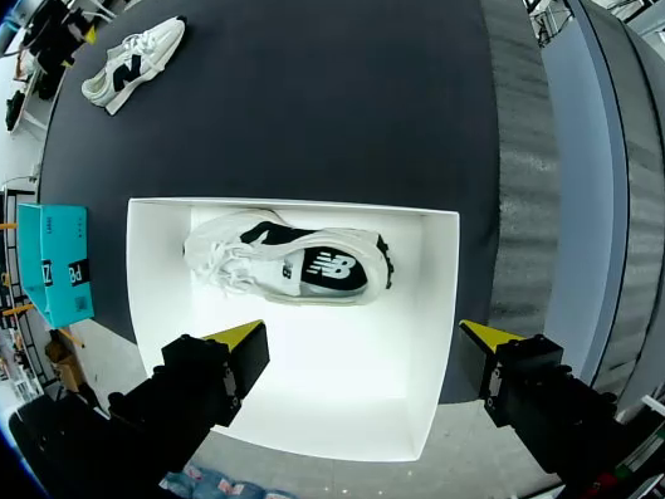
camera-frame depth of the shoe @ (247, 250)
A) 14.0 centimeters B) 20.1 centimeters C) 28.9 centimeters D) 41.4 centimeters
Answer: C
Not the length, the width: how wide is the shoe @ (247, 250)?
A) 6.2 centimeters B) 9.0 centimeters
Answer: B
